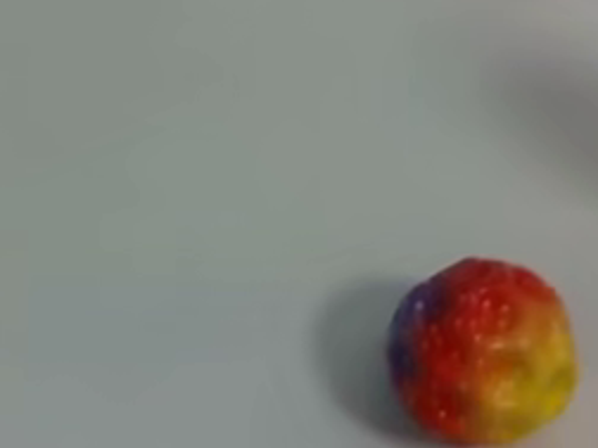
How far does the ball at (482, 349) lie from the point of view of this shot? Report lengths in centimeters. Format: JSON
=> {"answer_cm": 48.3}
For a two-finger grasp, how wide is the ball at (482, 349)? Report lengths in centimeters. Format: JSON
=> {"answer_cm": 6.3}
